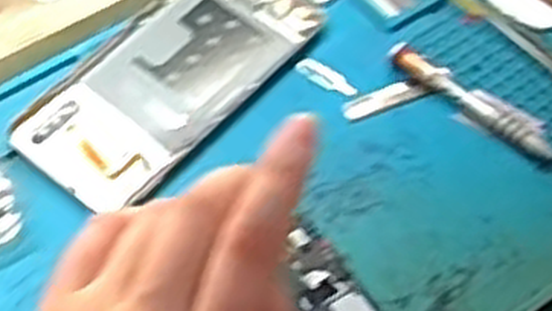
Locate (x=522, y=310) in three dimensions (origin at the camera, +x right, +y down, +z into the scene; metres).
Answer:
(0.104, 0.066, 0.427)

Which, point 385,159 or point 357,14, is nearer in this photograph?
point 385,159

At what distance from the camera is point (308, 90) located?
498 millimetres

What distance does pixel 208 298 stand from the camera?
0.987 feet

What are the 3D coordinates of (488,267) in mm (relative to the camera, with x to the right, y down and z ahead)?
(93, 49, 442)

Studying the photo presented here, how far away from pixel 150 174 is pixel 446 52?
0.536 feet

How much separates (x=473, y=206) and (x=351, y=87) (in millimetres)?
87

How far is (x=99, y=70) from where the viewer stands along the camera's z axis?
0.499 meters

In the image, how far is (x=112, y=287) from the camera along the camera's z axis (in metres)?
0.316

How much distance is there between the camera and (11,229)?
0.456 metres

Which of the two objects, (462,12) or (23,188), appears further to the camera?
(462,12)

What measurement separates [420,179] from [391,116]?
3.7 cm

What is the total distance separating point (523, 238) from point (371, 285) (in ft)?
0.239

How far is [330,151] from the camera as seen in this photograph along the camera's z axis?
47.3cm

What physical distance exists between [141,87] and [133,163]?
1.83 inches

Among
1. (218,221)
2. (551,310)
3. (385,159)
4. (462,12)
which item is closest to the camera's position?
(218,221)

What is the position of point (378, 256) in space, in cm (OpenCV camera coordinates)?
(4.6, 4.5, 44.5)

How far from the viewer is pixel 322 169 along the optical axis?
468 mm

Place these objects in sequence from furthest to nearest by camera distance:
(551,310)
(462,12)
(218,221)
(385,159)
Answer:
(462,12) > (385,159) > (551,310) > (218,221)

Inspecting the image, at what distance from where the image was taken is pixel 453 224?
454mm

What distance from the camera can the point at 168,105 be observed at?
0.491 meters

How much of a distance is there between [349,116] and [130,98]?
4.26 inches

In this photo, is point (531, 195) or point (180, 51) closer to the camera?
point (531, 195)
